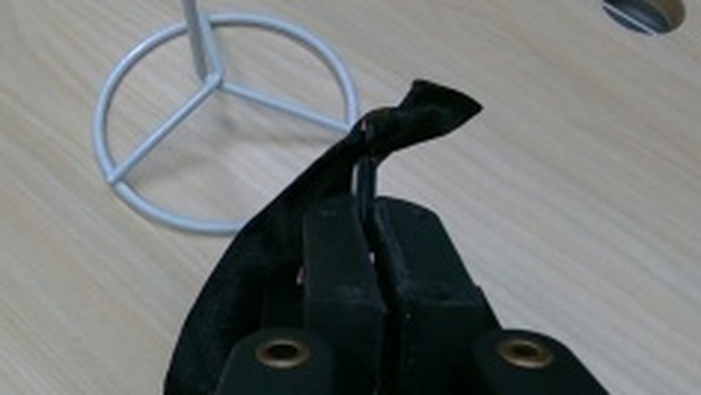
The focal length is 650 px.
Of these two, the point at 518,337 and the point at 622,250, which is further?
the point at 622,250

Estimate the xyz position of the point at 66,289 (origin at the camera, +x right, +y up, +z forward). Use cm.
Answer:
(-12.9, -4.2, 28.4)

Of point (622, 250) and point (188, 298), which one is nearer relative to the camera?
point (188, 298)

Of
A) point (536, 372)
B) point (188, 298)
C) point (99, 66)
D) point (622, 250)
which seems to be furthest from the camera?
point (99, 66)

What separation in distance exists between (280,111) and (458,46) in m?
0.111

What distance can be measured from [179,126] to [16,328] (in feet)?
0.415

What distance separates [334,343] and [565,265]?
0.828 ft

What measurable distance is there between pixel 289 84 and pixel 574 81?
0.516ft

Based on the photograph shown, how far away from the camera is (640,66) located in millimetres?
374

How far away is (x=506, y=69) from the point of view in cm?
36.7

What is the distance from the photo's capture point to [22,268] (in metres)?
0.287

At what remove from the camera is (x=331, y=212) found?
115 millimetres

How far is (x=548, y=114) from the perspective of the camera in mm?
353

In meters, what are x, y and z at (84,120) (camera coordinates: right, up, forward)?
(-0.140, 0.041, 0.330)

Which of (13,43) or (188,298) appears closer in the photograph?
(188,298)

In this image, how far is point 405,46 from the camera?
370 millimetres

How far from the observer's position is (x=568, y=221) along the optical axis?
1.054 feet

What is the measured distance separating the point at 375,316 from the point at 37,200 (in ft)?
0.904

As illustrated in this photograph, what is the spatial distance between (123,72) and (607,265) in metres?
0.267

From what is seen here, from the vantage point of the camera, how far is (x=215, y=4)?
379mm

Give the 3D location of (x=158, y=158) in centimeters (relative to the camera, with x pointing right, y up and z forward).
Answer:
(-9.7, 2.0, 32.2)

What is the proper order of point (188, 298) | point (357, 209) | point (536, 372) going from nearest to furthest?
point (536, 372), point (357, 209), point (188, 298)

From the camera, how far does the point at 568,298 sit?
301mm
